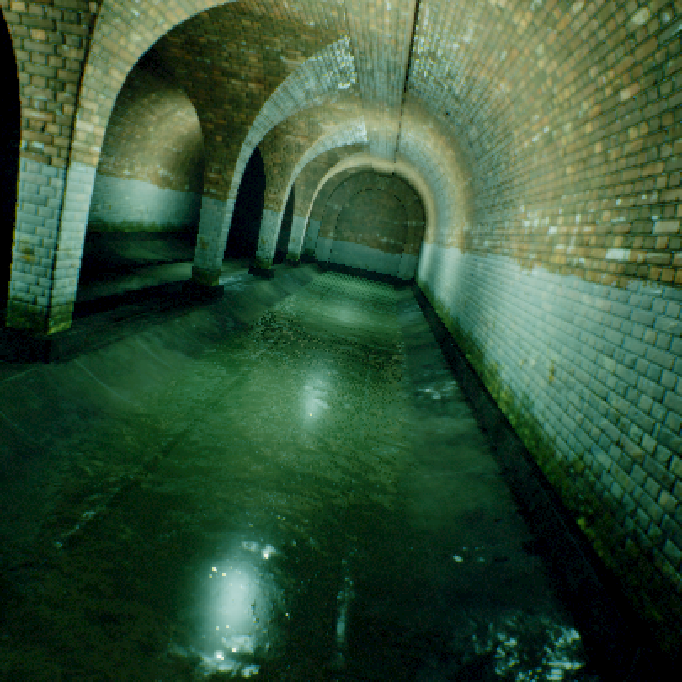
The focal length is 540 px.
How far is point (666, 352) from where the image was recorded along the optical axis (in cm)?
307

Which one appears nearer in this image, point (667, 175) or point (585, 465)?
point (667, 175)

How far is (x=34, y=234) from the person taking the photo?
4826mm

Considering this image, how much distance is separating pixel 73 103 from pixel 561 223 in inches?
181

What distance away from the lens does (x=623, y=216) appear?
3869 mm

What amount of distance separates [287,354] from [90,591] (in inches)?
245

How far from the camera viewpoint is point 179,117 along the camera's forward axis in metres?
16.0

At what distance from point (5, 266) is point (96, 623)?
9.46 metres

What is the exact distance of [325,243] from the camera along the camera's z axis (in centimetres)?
2414

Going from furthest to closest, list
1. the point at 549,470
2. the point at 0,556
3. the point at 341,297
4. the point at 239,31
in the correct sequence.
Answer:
1. the point at 341,297
2. the point at 239,31
3. the point at 549,470
4. the point at 0,556

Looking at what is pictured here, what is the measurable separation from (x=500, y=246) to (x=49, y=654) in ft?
22.5

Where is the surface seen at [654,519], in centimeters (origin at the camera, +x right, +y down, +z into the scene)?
(160, 91, 289)

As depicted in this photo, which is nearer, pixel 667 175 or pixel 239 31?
pixel 667 175

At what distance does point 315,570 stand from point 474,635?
1.11 m

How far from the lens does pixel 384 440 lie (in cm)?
598

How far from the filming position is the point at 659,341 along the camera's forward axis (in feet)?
10.4

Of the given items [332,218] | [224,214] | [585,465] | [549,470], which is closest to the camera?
[585,465]

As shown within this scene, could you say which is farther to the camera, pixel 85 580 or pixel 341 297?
pixel 341 297

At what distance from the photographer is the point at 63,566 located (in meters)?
3.22

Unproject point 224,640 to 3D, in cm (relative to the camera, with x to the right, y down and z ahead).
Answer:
(-64, 162, 299)

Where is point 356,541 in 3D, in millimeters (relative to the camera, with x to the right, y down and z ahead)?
(98, 1437, 3982)

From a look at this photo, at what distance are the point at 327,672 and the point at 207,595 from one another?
0.89 meters

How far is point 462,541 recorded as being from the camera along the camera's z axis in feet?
13.4
